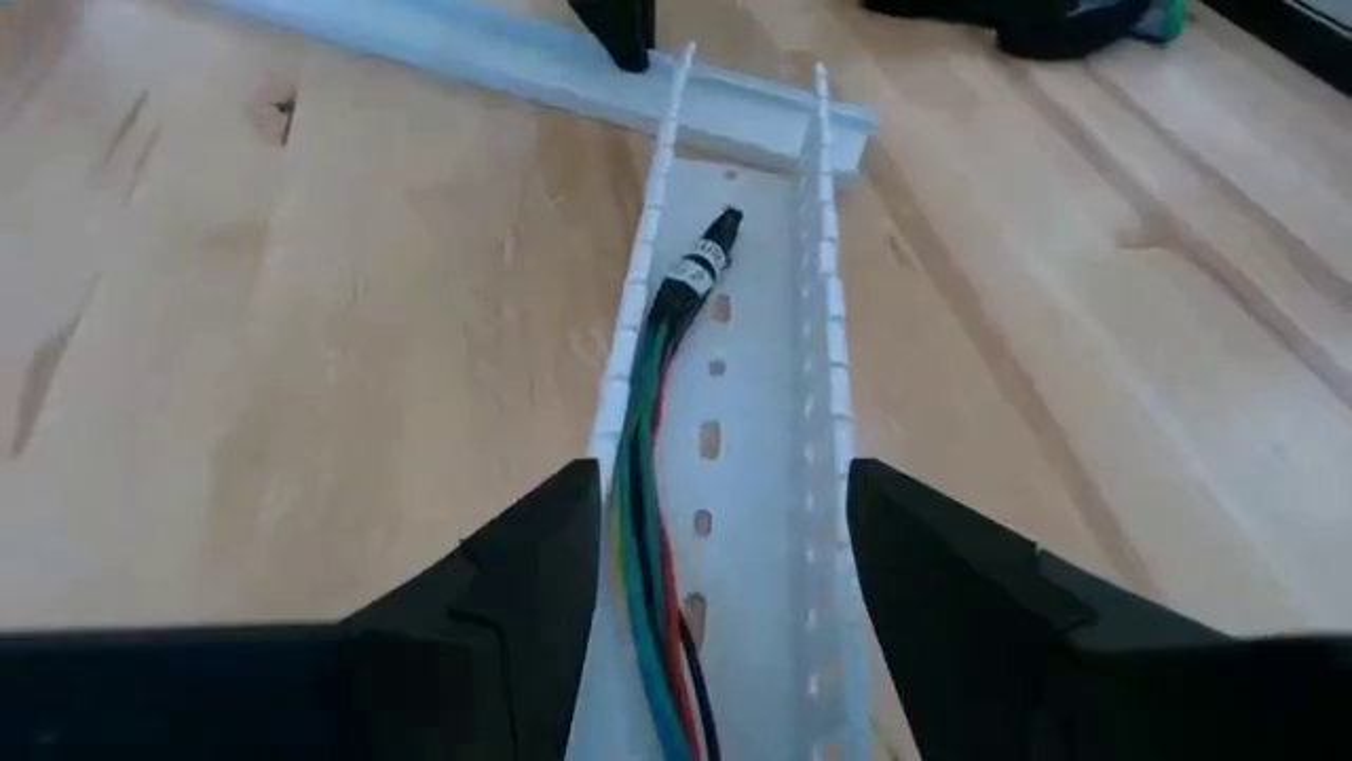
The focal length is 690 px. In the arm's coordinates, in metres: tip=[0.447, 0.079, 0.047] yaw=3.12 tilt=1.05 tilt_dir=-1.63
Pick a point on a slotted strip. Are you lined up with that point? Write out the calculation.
Slotted strip: pixel (744, 337)
Where the gripper would land if lowered straight down: (704, 624)
Gap right in the picture ≈ 0.014 m
Gap up in the picture ≈ 0.087 m
Picture right, in the arm's axes = (cos(yaw), sin(yaw)) = (cos(3.12), sin(3.12)) = (-1.000, 0.022)
Picture up, in the arm's axes = (-sin(yaw), cos(yaw)) = (-0.022, -1.000)
Move = gap right * picture right + gap up * picture up = 0.014 * (-1.000, 0.022) + 0.087 * (-0.022, -1.000) = (-0.016, -0.087) m
New position = tip + move = (0.447, 0.079) + (-0.016, -0.087) = (0.431, -0.008) m
Length of the move = sqrt((-0.016)^2 + (-0.087)^2) = 0.088 m
Lined up (within 0.02 m)? 0.088 >= 0.02, so no
